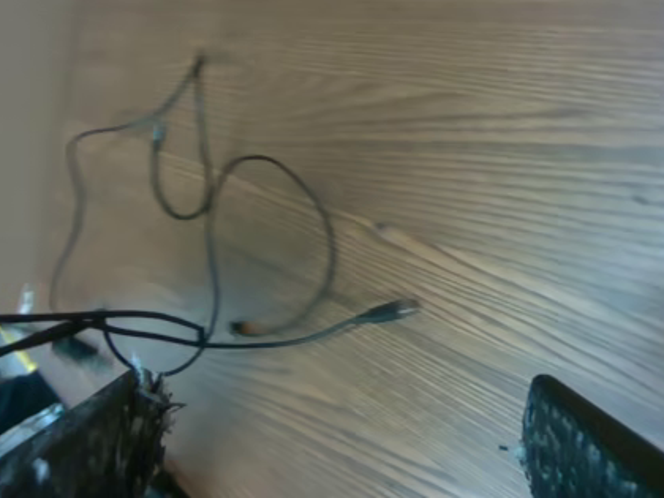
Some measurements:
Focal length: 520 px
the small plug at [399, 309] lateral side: right
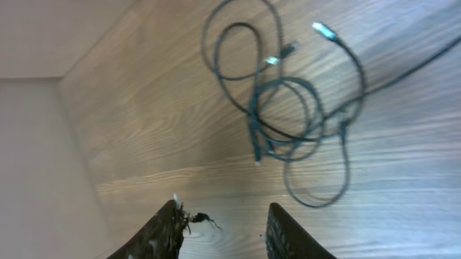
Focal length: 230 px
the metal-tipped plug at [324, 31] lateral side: right
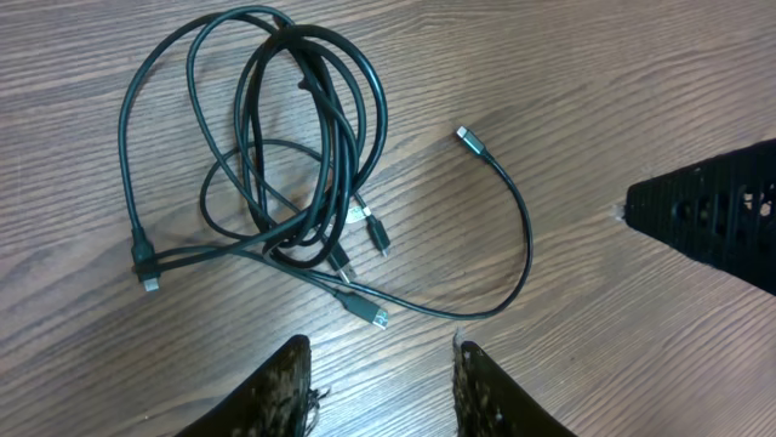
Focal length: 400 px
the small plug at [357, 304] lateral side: left
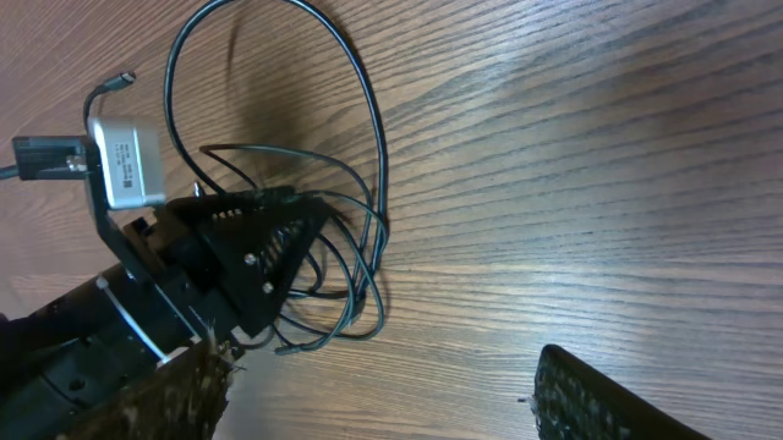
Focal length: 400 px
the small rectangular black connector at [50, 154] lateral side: left
